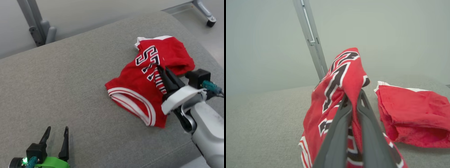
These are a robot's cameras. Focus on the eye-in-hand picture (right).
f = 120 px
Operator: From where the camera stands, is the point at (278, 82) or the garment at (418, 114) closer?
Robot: The garment at (418, 114), it seems.
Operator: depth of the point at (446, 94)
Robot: 0.300 m, roughly.
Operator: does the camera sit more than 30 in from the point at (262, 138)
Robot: no
